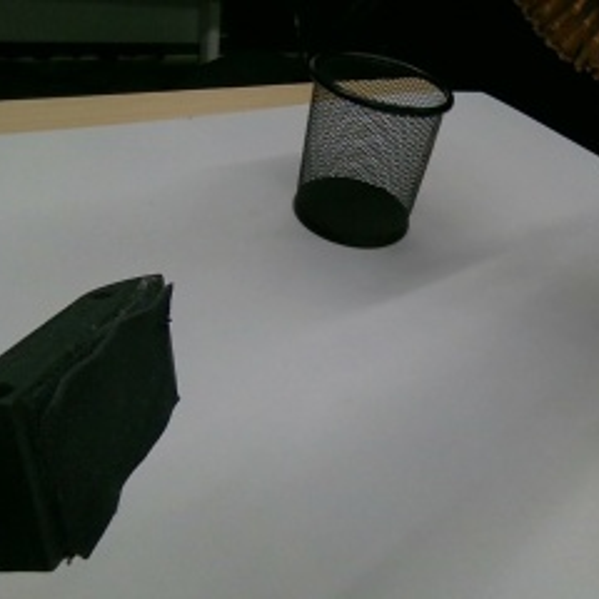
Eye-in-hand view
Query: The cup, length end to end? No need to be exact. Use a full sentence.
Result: Judging from the image, the cup is about 13 centimeters long.
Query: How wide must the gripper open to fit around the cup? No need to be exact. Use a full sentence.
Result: A grasp on the cup requires a jaw opening of about 8 centimeters.
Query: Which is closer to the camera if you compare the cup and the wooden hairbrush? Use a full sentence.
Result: When the cup and the wooden hairbrush are compared by distance to the camera, the closer is the wooden hairbrush.
